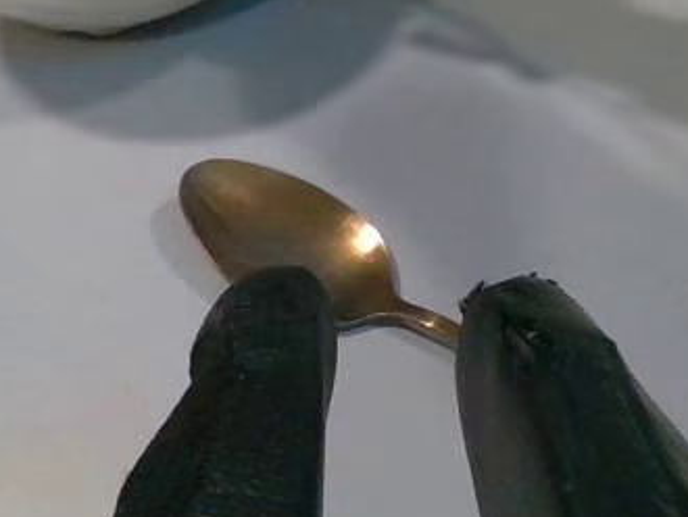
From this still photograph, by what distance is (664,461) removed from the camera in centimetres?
6.5

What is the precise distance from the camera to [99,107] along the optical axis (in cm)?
27.5

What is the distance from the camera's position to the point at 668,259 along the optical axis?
238 mm

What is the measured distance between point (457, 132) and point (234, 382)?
20.9 cm

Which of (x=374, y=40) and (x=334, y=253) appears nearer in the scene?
(x=334, y=253)

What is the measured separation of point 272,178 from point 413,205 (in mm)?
42

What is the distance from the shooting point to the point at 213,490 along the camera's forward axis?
0.202ft

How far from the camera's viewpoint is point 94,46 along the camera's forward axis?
295 millimetres

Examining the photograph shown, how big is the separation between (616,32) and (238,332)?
0.262m

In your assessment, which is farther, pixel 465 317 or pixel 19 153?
pixel 19 153

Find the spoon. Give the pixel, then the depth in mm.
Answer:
(278, 215), 230 mm

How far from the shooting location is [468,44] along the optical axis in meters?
0.297

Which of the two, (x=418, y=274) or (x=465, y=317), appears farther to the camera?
(x=418, y=274)

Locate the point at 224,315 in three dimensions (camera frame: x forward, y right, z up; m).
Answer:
(0.085, -0.012, -0.006)

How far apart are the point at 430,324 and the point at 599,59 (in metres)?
0.131

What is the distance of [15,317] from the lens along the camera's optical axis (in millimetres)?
221

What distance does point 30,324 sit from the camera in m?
0.220

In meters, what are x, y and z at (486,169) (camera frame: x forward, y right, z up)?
(0.259, 0.043, 0.027)
